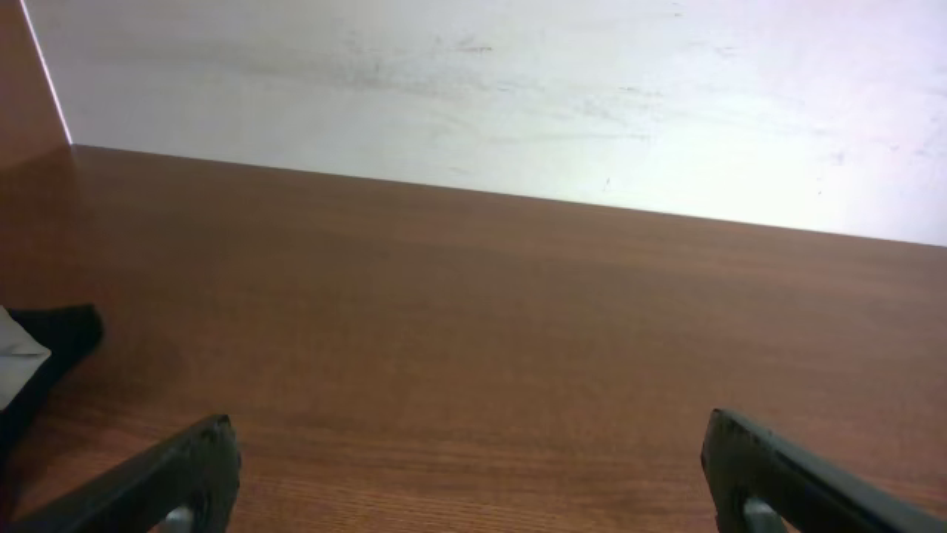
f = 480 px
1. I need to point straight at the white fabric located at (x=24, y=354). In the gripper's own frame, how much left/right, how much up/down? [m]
You'd move 0.281 metres left and 0.107 metres down.
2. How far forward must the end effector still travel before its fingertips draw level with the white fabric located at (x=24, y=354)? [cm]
Approx. 17.0 centimetres.
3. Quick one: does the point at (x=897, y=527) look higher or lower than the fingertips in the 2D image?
The point at (x=897, y=527) is lower in the 2D image.
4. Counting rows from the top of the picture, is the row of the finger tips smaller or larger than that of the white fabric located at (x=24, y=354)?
The row number is larger for the finger tips.
